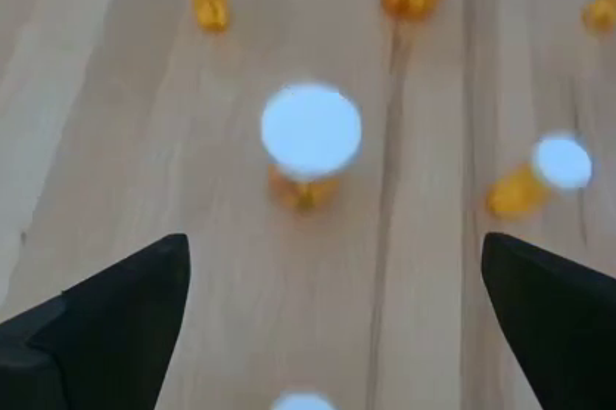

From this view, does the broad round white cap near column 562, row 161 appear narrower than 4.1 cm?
Yes.
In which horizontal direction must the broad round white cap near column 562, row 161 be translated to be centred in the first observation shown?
Left.
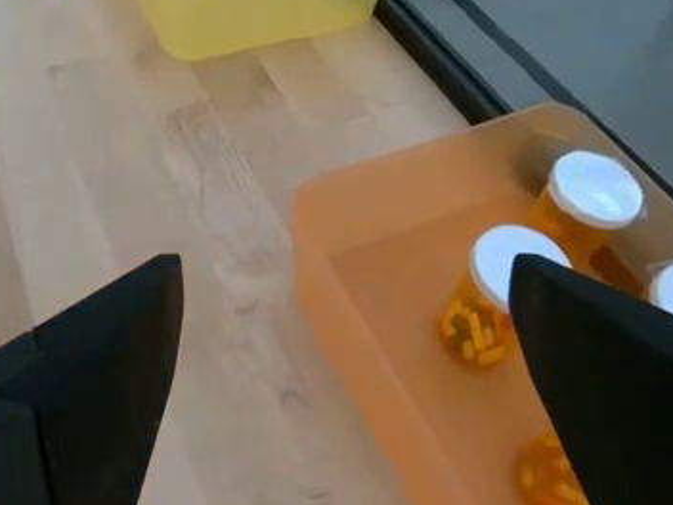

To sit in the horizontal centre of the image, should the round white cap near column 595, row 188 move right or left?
Left.
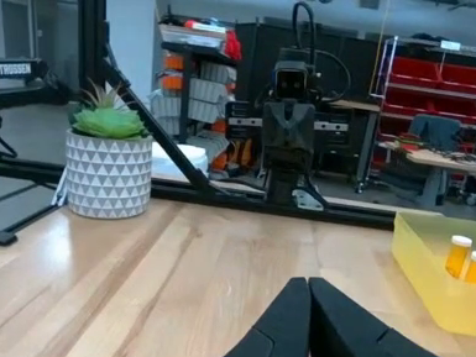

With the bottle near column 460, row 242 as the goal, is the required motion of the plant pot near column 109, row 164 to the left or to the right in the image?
Right.
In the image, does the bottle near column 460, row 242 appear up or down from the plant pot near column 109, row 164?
Down.
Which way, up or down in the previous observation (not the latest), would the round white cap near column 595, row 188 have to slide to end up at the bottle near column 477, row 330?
Down.
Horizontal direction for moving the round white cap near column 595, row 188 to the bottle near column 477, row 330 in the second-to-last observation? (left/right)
Left.
